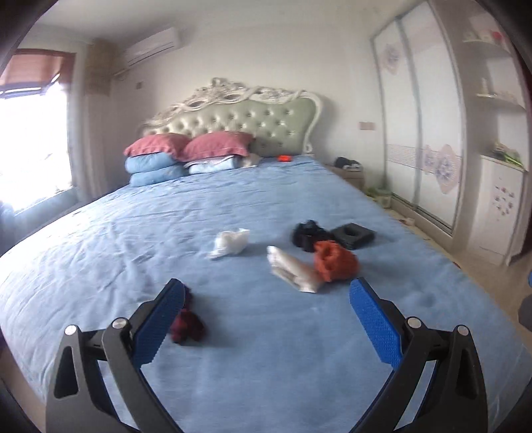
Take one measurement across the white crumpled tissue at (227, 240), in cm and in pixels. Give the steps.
Real size ≈ 4.2 cm
Edge pixels: (225, 231), (230, 254)
Apparent size = √((230 - 225)² + (254 - 231)²) = 24 px
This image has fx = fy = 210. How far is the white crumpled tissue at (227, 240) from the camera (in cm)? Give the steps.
Distance from the camera = focal length · real size / apparent size = 210 · 4.2 / 24 = 36.8 cm
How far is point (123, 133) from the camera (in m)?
1.973
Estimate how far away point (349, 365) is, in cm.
13.9
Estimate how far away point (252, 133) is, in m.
1.914
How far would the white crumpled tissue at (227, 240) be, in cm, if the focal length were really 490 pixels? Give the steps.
Distance from the camera = focal length · real size / apparent size = 490 · 4.2 / 24 = 85.8 cm
